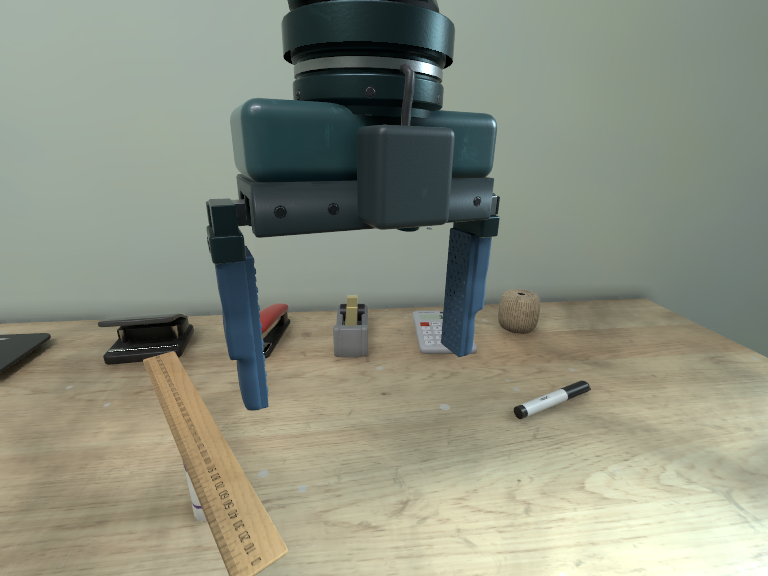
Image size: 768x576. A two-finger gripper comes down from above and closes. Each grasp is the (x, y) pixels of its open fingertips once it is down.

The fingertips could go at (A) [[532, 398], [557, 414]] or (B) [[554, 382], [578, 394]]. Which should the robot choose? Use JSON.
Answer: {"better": "A", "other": "finger_hits_object"}

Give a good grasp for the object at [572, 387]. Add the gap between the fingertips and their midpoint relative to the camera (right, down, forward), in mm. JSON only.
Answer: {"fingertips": [[542, 391], [571, 412]], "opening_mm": 50, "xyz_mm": [242, 160, 535]}

